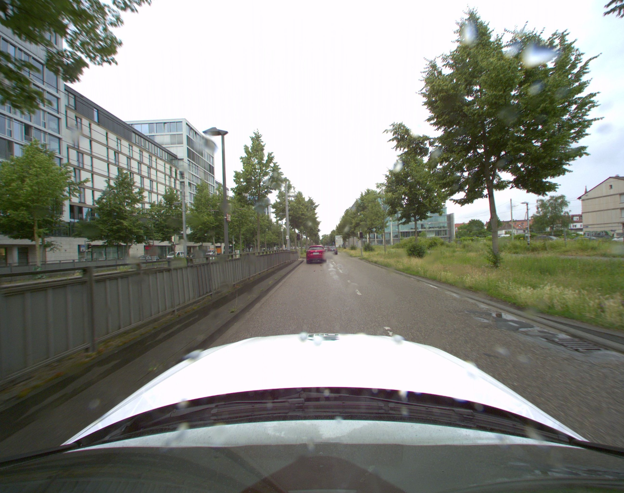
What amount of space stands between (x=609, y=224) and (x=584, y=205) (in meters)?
6.13

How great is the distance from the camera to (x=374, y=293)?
7.39m

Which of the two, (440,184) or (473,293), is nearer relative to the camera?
(473,293)

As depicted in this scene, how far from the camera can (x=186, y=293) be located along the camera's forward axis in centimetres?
441

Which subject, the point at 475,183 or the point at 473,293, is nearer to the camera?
the point at 473,293

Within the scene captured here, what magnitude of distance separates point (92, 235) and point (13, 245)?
44.7 feet

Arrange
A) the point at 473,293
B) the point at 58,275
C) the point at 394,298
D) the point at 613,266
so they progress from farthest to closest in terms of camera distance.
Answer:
the point at 58,275 > the point at 613,266 > the point at 473,293 > the point at 394,298

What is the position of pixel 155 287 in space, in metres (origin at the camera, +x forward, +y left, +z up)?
(3.59, 2.48, -0.63)

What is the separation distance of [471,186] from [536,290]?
28.4 feet

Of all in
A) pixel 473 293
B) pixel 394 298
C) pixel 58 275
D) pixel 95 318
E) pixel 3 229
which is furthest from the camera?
pixel 3 229

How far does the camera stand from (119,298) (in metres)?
2.96

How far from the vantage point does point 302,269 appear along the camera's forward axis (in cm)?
1570

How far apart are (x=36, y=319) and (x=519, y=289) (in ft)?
30.1

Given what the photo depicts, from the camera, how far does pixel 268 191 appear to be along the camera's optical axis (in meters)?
12.1

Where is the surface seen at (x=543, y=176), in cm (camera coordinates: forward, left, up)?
(944, -919, 274)

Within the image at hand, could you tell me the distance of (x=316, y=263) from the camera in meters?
20.5

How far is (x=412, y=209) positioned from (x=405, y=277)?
1233 cm

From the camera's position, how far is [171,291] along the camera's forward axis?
3.98 metres

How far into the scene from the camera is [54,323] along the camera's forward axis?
86.9 inches

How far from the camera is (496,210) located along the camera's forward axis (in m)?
11.4

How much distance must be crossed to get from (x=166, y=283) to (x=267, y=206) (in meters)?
8.71

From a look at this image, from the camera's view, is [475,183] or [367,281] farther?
[475,183]

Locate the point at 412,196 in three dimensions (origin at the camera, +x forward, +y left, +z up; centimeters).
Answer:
(1977, -818, 408)
